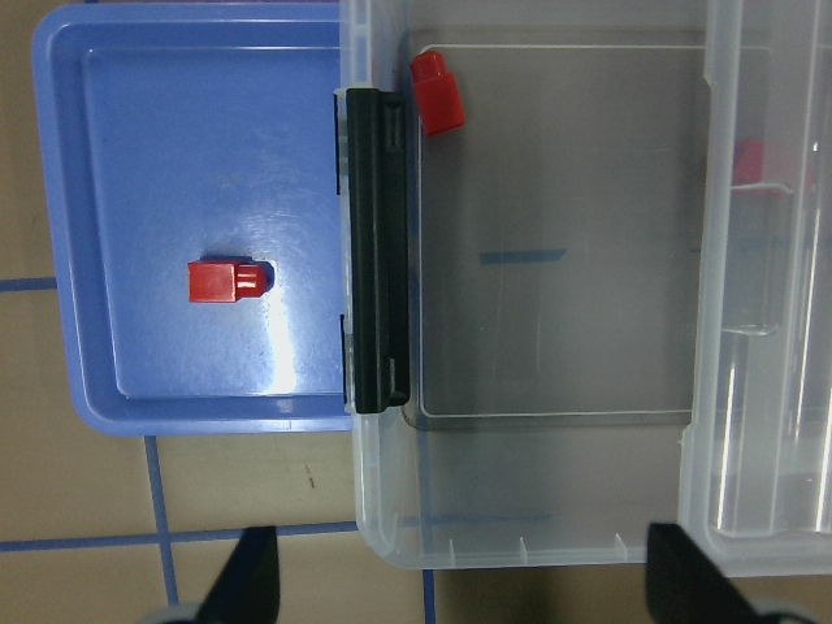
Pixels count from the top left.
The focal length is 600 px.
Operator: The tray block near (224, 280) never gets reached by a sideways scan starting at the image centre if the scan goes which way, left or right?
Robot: right
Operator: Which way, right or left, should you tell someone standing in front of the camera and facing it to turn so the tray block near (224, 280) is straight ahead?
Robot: right
